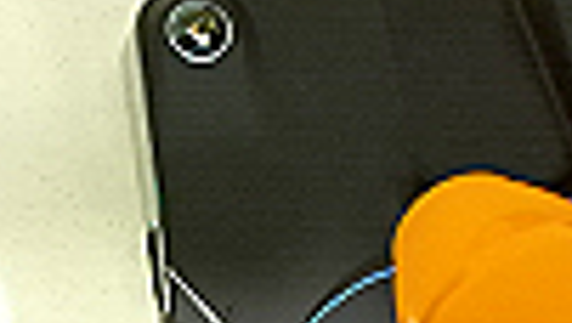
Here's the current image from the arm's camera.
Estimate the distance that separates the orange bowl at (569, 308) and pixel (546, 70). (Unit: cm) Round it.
The straight-line distance between the orange bowl at (569, 308) and pixel (546, 70) is 48 centimetres.
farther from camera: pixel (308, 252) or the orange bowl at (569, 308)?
Looking at pixel (308, 252) and the orange bowl at (569, 308), the one further back is pixel (308, 252).
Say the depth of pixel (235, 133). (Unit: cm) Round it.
Pixel (235, 133) has a depth from the camera of 43 centimetres.
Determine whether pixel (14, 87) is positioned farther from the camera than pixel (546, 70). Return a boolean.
True
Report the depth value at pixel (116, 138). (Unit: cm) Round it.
Pixel (116, 138) appears at a camera distance of 70 centimetres.
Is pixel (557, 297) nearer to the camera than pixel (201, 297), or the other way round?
The nearer to the camera, of pixel (201, 297) and pixel (557, 297), is pixel (557, 297).
